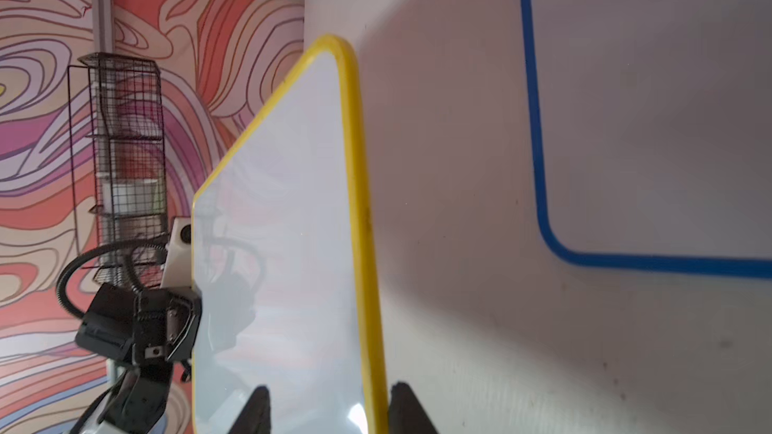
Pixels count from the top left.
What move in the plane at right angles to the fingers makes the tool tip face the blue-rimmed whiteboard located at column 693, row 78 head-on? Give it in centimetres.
12.0 to the right and 7.0 up

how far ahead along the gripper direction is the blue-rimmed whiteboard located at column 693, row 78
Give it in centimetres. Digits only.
6.3

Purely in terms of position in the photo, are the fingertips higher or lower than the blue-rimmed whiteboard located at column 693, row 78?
lower

